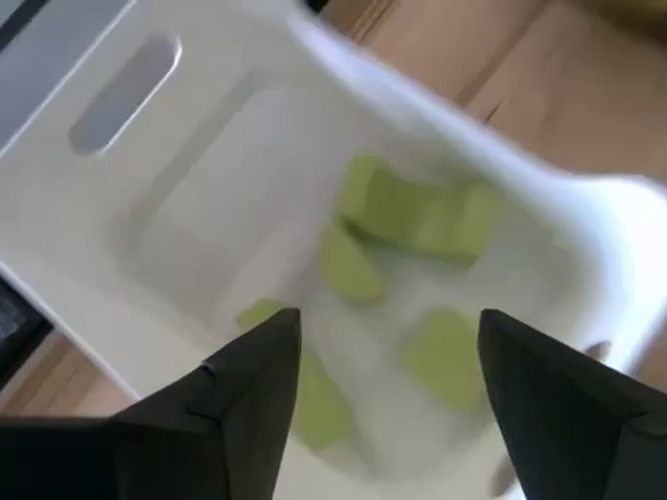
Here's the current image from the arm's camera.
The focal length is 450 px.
I'd like to know the distance between point x=229, y=189 and point x=527, y=178. Answer in centimetres. Format: JSON Answer: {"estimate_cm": 13.9}
Estimate how far from the lens point x=14, y=264 is. Answer in centimetres. Format: JSON Answer: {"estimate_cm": 15.1}
Tell me the distance from the camera to point x=229, y=189. Answer in centimetres. Format: JSON Answer: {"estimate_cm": 22.6}
If I'm looking through this camera, how far away is point x=527, y=178, in centimetres? Format: JSON Answer: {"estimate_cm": 15.6}
Where along the depth axis is point x=652, y=79, counting from the camera, in centimetres? Format: JSON Answer: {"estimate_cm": 20.6}
Please report the distance between the lens and point x=537, y=127. Answer in centimetres. Format: JSON Answer: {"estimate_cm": 21.1}
